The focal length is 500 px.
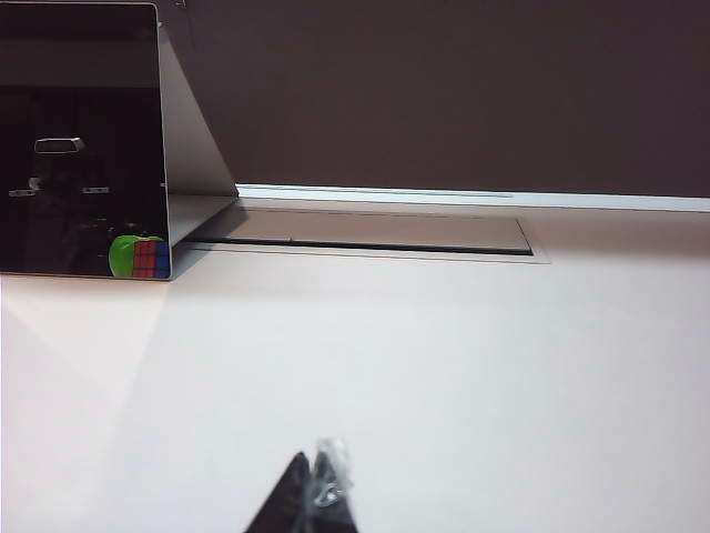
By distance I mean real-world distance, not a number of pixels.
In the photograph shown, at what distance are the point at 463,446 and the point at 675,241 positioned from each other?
400 mm

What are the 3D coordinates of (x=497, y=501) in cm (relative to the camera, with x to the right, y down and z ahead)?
(7.1, 12.3, 26.3)

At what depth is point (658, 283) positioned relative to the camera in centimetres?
46.6

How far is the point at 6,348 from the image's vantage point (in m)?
0.371

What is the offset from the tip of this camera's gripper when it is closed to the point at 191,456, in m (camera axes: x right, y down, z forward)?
(-0.087, 0.071, 0.190)

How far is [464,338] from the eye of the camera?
15.31 inches

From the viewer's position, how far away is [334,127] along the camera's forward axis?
59.2 centimetres

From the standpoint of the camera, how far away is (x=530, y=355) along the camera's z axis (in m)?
0.370

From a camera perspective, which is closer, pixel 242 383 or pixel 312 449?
pixel 312 449

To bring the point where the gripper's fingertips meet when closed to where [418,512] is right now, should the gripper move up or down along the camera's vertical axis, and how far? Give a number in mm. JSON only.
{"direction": "down", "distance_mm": 88}

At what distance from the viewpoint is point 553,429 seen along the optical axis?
1.008 feet

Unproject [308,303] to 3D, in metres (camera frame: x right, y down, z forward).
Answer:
(-0.045, 0.033, 0.429)

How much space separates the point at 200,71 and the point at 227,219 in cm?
16.8

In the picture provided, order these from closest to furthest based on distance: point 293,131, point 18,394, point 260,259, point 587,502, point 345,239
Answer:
point 587,502
point 18,394
point 260,259
point 345,239
point 293,131

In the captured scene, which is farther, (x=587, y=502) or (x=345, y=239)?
(x=345, y=239)

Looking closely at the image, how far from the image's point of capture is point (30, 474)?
27.3 centimetres

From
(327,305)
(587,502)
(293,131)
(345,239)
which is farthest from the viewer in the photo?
(293,131)

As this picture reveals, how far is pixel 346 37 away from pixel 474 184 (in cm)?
22.5

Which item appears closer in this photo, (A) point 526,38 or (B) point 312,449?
(B) point 312,449

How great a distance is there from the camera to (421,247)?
52.8cm

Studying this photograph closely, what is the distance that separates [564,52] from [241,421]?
19.17 inches

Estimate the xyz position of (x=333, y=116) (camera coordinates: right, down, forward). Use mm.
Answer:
(-33, -173, 586)

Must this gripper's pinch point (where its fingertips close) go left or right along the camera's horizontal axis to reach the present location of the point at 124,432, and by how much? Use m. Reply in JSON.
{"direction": "left", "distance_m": 0.132}

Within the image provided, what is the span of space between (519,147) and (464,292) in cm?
23.5

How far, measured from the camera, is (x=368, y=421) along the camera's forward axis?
311mm

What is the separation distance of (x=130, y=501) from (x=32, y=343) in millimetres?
182

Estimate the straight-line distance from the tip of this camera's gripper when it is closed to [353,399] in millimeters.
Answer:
237
